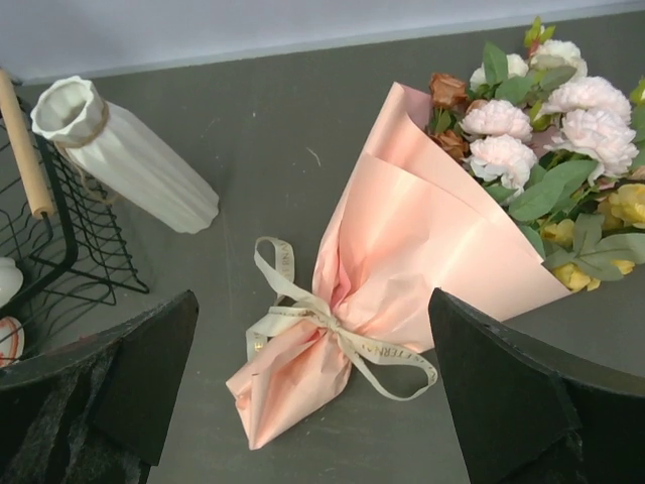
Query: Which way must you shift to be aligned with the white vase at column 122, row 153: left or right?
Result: left
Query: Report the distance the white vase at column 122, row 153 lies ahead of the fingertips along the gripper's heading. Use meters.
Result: 0.252 meters
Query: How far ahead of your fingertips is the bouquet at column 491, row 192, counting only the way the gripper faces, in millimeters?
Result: 210 millimeters
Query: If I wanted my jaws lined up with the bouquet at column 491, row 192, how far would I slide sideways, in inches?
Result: right by 6.8 inches
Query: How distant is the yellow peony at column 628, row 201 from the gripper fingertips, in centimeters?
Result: 38.8 centimeters
